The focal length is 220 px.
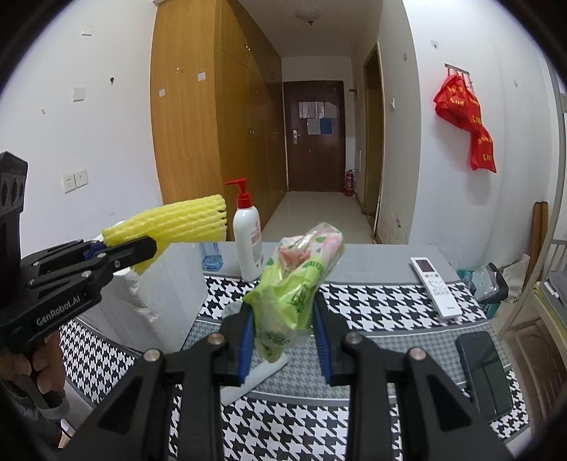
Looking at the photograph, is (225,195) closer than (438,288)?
No

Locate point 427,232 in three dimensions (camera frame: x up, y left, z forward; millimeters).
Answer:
(61, -937, 1198)

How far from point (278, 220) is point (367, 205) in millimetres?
1200

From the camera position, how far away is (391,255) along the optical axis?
0.48 m

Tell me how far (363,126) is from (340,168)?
3.645 ft

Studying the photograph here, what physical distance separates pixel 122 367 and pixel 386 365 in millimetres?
369

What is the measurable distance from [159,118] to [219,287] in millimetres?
1542

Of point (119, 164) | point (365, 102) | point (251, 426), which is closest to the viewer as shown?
point (251, 426)

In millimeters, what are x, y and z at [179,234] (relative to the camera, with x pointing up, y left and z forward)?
(6, 84, 161)

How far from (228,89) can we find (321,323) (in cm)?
174.6

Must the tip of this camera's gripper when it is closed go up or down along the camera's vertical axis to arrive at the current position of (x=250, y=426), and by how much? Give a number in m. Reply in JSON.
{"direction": "down", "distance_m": 0.174}

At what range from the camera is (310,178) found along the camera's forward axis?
148.87 inches

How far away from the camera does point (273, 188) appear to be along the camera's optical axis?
9.498 ft

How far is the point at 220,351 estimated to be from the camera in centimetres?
7.2

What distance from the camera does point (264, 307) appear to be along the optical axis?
9.5 cm

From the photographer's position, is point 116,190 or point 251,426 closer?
point 251,426

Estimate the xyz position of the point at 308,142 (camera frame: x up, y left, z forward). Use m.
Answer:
(1.723, -0.434, 3.482)

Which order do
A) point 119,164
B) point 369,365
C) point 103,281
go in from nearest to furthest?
point 369,365 < point 103,281 < point 119,164

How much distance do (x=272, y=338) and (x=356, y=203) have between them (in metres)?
3.37

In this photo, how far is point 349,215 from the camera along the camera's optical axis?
2777mm

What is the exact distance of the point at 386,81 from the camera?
1333mm

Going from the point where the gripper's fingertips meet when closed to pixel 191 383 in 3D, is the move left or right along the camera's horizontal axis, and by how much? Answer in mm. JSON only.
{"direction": "left", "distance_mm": 30}

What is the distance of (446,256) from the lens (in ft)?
4.04

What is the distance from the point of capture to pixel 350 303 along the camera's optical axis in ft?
1.17

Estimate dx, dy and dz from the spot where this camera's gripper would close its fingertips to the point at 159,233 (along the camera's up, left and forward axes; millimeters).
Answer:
(43, 100, 23)

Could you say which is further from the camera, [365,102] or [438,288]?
[365,102]

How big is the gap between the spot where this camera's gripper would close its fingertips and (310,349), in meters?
0.20
